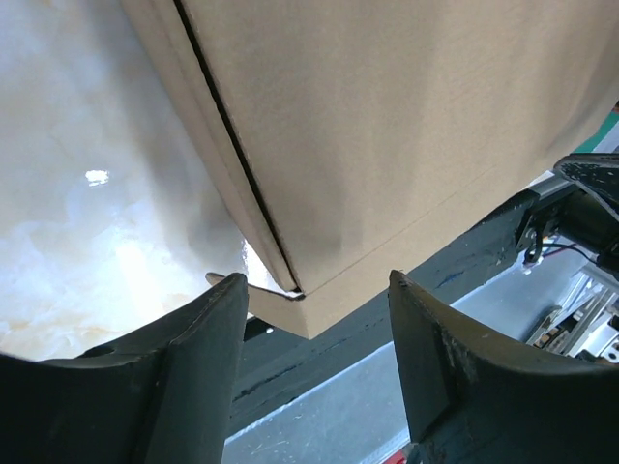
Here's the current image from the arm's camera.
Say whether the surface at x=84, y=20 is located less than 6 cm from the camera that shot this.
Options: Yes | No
No

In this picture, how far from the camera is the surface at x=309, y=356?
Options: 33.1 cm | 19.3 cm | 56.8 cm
33.1 cm

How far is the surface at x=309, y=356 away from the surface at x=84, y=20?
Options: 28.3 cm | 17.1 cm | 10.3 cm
28.3 cm

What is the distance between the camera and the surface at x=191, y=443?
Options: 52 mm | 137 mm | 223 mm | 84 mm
84 mm

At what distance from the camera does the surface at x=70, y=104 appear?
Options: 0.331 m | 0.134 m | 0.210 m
0.134 m

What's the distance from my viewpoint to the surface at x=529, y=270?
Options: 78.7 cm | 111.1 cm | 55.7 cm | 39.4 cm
55.7 cm

